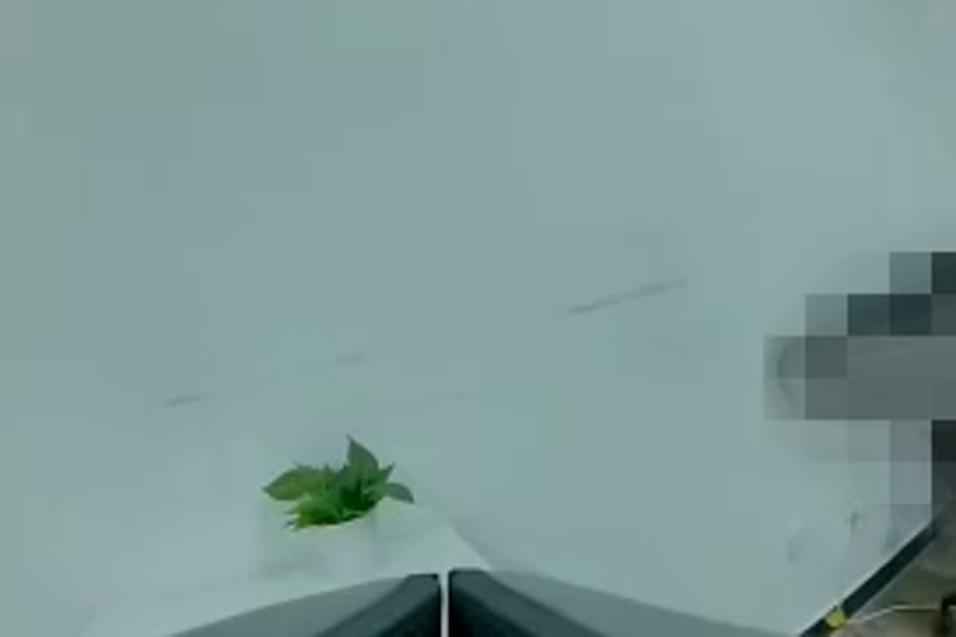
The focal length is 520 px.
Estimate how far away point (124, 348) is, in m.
0.76
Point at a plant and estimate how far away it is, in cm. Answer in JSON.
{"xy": [337, 488], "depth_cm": 73.7}
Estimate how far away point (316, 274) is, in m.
0.85
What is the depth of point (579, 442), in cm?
96.2
